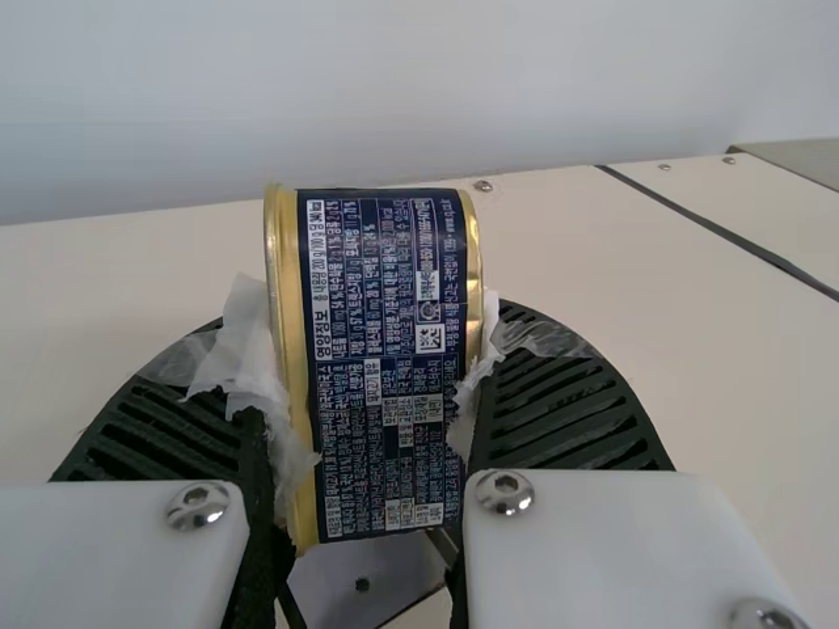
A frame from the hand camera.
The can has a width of 42mm.
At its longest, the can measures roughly 77mm.
